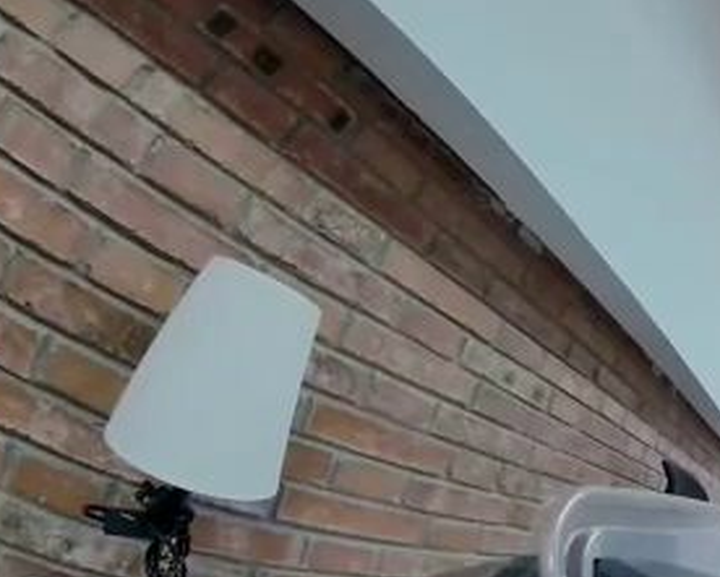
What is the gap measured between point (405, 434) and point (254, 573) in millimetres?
279

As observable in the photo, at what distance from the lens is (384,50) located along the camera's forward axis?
475mm

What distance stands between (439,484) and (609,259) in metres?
0.470

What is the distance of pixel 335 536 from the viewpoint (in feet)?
1.682

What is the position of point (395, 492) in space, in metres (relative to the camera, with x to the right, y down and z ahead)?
(0.034, 0.296, 0.551)

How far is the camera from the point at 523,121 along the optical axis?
1.633ft

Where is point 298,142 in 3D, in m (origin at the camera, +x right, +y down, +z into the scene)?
(-0.083, -0.182, 0.536)

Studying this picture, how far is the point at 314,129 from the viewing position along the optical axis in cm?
54.4

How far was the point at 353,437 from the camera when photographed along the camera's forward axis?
0.538 meters

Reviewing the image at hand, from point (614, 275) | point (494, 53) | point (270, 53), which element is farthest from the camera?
point (614, 275)

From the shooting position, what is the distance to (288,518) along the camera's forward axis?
0.495 meters

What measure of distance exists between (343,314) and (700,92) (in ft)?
3.487

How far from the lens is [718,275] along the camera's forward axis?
773mm

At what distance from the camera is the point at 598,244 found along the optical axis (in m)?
0.555

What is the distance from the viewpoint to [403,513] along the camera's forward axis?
0.553 meters

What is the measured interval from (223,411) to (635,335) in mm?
799

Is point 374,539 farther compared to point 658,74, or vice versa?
point 658,74

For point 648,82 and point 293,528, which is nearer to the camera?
point 293,528

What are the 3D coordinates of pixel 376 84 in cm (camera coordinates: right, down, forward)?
(0.7, -28.9, 57.6)

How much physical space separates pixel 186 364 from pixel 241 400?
5.0cm

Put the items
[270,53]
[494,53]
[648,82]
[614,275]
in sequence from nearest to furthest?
[494,53]
[270,53]
[614,275]
[648,82]

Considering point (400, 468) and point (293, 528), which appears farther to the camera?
point (400, 468)

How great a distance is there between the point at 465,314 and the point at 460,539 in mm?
389
